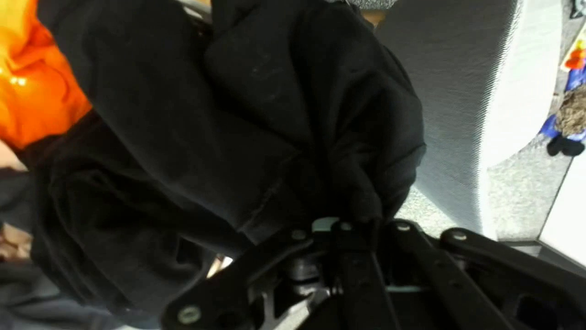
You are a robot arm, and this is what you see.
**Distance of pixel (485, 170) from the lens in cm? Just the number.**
40

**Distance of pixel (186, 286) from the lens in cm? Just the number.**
23

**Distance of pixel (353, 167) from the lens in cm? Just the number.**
15

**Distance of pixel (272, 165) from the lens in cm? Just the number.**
16

